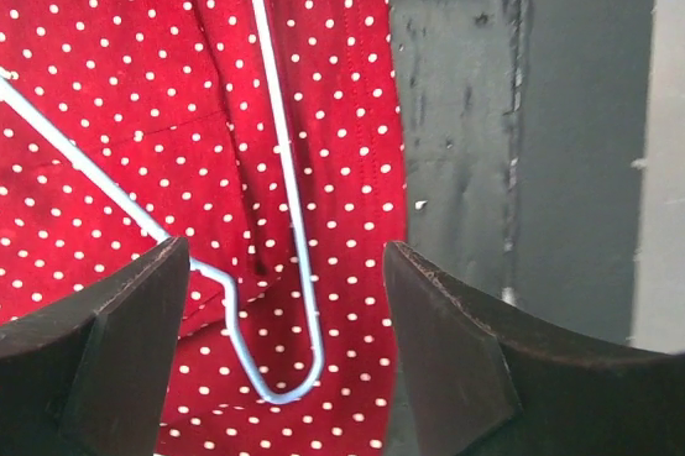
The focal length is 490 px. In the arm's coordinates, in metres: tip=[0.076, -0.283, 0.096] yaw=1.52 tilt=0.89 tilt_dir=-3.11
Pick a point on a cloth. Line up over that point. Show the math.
Cloth: at (116, 20)
Going straight down, the gripper lands at: (301, 233)
Error right in the picture ≈ -0.080 m
Error up in the picture ≈ 0.093 m
Picture right, in the arm's axes = (cos(yaw), sin(yaw)) = (cos(1.52), sin(1.52)) = (0.051, 0.999)
Picture up, in the arm's axes = (-sin(yaw), cos(yaw)) = (-0.999, 0.051)
Move = error right * picture right + error up * picture up = -0.080 * (0.051, 0.999) + 0.093 * (-0.999, 0.051) = (-0.097, -0.075) m
Target = tip + move = (0.076, -0.283) + (-0.097, -0.075) = (-0.021, -0.358) m
Distance to move = sqrt((-0.097)^2 + (-0.075)^2) = 0.123 m
Lined up already (within 0.02 m)? 0.123 >= 0.02, so no
